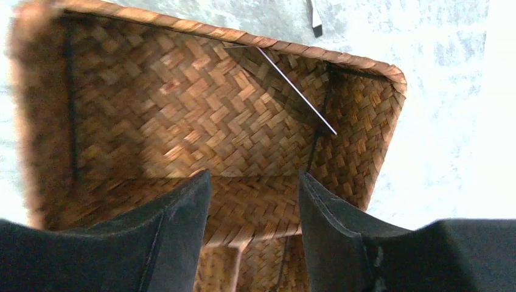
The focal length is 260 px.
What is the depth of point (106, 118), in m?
0.171
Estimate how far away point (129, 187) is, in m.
0.183
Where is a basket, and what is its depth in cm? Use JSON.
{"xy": [153, 106], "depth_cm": 18.0}
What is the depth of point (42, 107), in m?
0.106
